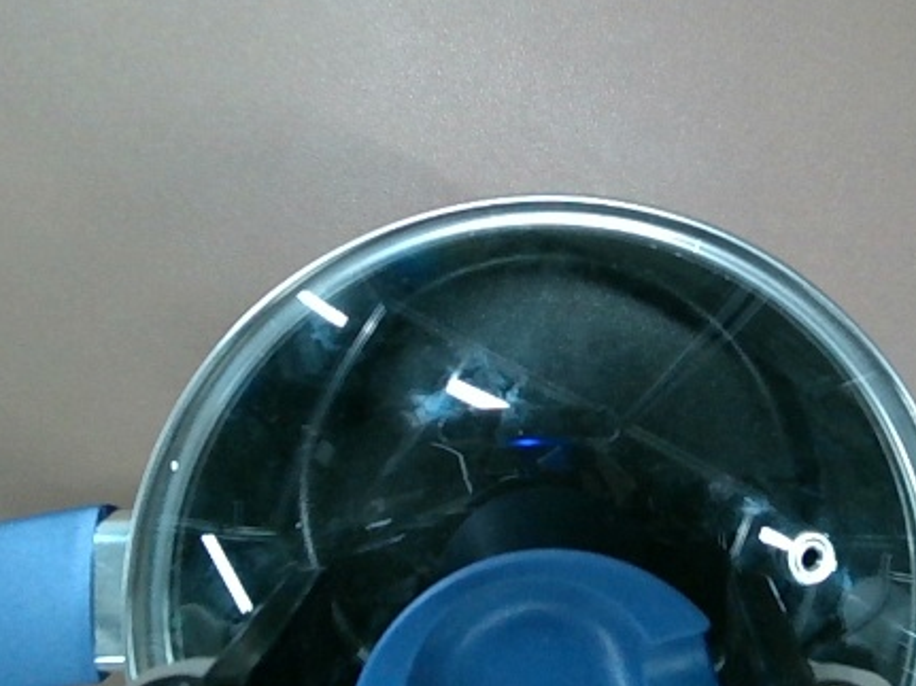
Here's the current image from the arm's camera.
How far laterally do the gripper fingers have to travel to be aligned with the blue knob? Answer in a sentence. Laterally, the blue knob lies away from the gripper tips by 0.4 cm right.
